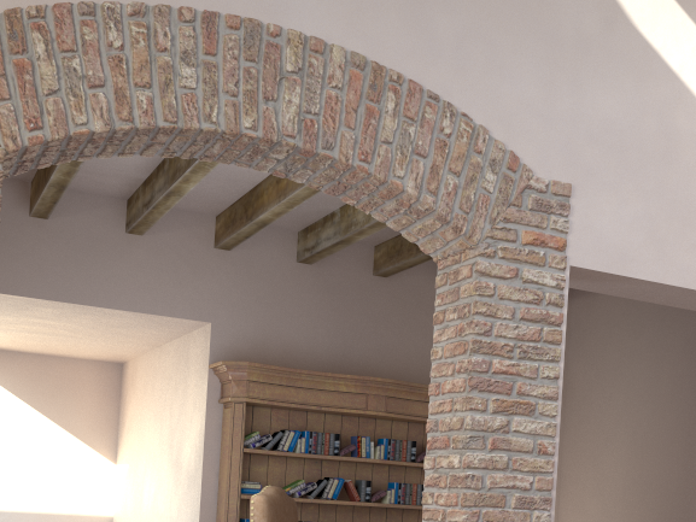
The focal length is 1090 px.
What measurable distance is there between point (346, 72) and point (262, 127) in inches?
16.4

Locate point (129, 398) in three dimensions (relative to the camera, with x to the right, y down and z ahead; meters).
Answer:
(-1.80, 1.14, 9.31)

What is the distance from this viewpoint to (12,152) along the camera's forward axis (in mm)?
3945

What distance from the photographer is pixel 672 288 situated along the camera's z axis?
4968 mm

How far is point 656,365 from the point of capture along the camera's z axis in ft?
23.0

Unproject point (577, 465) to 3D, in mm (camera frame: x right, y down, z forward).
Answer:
(1635, 1438, 7674)

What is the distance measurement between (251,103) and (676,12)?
6.81ft

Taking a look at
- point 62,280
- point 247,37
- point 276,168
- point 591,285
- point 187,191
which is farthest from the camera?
point 62,280

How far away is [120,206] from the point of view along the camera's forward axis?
702 cm

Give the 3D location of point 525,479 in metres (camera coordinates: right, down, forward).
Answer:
(0.73, 0.89, 4.44)

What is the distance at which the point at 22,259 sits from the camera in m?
6.76

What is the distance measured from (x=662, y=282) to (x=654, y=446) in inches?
92.3

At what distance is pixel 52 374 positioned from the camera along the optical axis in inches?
376

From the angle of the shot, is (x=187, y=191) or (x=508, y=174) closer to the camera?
(x=508, y=174)

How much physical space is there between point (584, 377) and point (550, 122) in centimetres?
341

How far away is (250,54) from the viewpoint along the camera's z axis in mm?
4311

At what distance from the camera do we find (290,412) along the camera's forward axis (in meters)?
7.12

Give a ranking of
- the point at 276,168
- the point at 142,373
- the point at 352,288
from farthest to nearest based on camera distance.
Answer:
1. the point at 142,373
2. the point at 352,288
3. the point at 276,168

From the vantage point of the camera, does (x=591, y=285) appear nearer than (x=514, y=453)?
No

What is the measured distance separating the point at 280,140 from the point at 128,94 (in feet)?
1.79

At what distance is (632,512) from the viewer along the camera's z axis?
6958 mm

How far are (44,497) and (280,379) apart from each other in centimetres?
346

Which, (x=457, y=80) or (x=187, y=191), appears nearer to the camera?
(x=457, y=80)
